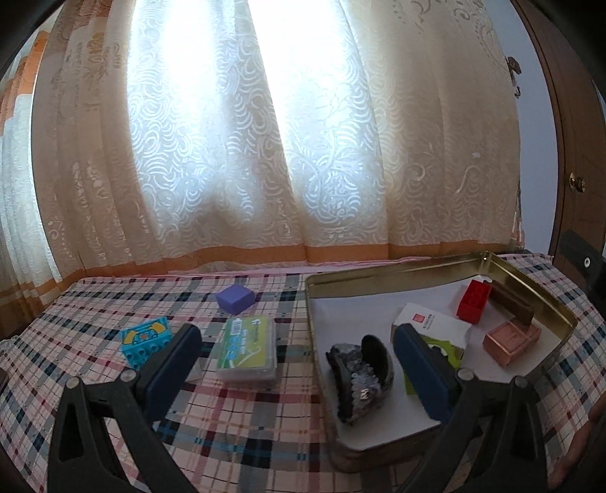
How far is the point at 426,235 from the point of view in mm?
356

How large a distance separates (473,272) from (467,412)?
1.043ft

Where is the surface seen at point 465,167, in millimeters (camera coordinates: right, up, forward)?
(282, 154, 288)

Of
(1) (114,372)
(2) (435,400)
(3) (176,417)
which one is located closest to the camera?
(2) (435,400)

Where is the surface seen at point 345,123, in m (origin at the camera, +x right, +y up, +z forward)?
(0.069, 0.189, 0.278)

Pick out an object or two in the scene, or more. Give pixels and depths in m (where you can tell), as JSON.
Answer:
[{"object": "checked table", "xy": [94, 354]}, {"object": "plaid cloth", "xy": [246, 429], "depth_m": 0.143}, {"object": "cream lace curtain", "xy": [265, 152]}, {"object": "hair clip", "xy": [360, 379], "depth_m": 0.143}, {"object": "gold tin", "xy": [538, 300]}]

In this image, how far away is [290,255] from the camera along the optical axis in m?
0.392

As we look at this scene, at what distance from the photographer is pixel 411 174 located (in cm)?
31.6

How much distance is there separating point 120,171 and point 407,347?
0.474 m

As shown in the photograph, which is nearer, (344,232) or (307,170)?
(307,170)

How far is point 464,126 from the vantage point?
25.6cm

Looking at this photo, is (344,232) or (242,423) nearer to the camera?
(242,423)

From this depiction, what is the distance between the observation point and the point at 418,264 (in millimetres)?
269

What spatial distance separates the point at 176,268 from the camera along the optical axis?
406 millimetres

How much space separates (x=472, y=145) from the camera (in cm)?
26.7

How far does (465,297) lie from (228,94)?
416 millimetres

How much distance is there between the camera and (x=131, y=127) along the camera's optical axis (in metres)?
0.271

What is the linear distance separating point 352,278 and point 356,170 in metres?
0.159
